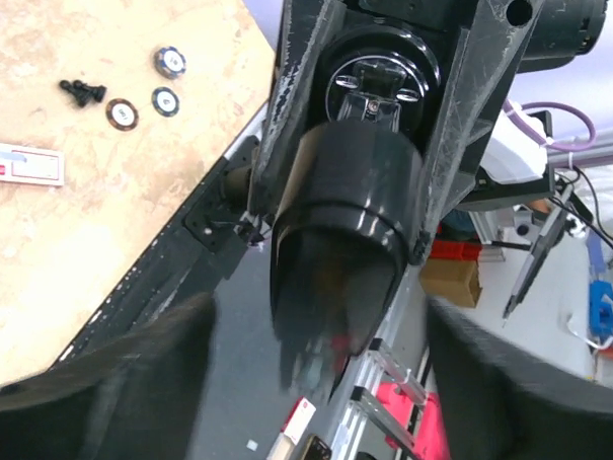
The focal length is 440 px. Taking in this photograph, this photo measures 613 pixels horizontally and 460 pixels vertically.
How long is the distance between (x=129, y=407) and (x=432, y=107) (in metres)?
0.106

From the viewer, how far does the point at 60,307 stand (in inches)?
19.40

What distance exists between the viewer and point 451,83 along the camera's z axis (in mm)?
115

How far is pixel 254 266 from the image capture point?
699mm

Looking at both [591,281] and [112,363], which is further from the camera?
[591,281]

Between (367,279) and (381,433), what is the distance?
0.937m

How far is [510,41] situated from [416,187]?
60 mm

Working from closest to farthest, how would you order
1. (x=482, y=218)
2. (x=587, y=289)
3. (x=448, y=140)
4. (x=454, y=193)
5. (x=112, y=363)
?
(x=112, y=363), (x=448, y=140), (x=454, y=193), (x=482, y=218), (x=587, y=289)

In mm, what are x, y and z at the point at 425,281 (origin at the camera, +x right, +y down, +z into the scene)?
(787, 338, 2826)

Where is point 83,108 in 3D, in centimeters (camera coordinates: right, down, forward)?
(-25.8, -14.1, 52.6)

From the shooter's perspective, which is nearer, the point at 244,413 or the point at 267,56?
the point at 244,413

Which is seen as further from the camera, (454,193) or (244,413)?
(244,413)

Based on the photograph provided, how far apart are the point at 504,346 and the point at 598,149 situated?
0.724m

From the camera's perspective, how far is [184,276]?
60.5 cm

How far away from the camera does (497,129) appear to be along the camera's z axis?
0.369 m

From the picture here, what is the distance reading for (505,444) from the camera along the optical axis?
75 millimetres

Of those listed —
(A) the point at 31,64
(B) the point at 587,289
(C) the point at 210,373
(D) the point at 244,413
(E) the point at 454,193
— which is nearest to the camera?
(E) the point at 454,193

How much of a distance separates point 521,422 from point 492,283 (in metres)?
3.090

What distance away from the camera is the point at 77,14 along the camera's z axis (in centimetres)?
52.9

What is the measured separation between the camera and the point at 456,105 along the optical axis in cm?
11.2

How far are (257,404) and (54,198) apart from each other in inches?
16.09

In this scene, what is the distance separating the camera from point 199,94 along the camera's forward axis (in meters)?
0.653

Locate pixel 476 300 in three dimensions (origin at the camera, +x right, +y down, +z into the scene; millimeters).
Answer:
(1133, 468, 2803)
